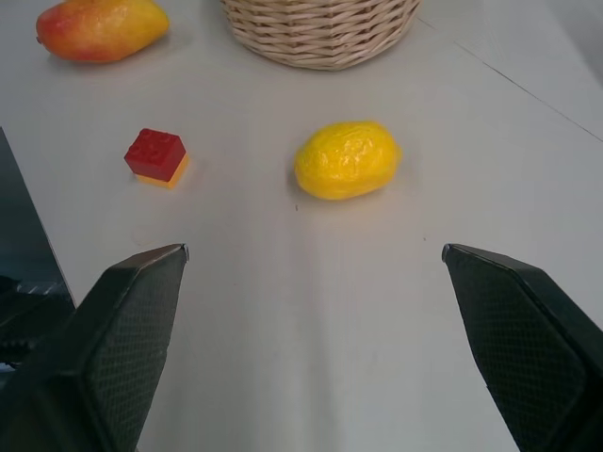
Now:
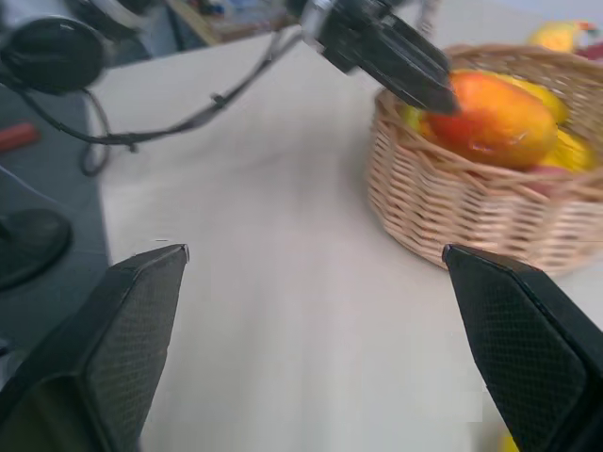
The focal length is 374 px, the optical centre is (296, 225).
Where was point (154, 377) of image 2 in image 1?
on the gripper
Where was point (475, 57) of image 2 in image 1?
out of view
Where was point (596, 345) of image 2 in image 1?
on the gripper
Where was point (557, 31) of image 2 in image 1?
out of view
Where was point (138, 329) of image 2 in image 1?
on the gripper
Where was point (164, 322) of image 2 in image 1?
on the gripper
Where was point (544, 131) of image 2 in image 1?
out of view
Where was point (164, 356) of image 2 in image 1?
on the gripper
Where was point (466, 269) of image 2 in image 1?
on the gripper
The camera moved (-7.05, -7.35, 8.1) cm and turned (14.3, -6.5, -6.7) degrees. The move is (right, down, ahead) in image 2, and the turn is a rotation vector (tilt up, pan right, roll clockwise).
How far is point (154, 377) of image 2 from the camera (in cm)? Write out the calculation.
Same point in image 1: it moves with the camera, so can't triangulate
Estimated depth ~ 7.9 cm
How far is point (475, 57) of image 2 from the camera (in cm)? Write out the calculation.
Same point in image 1: out of view, so can't triangulate
Estimated depth ~ 32.6 cm
